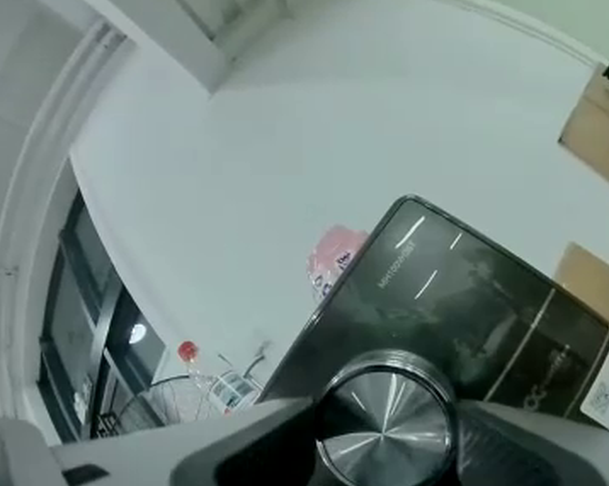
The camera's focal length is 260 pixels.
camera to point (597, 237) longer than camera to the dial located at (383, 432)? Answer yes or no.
Yes.
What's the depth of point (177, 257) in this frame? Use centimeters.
About 131.8 cm.
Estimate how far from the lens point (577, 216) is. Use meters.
About 0.564 m.
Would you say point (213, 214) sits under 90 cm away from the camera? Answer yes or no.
No.
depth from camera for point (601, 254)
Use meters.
About 0.494 m.
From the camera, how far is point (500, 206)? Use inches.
About 27.8 in.
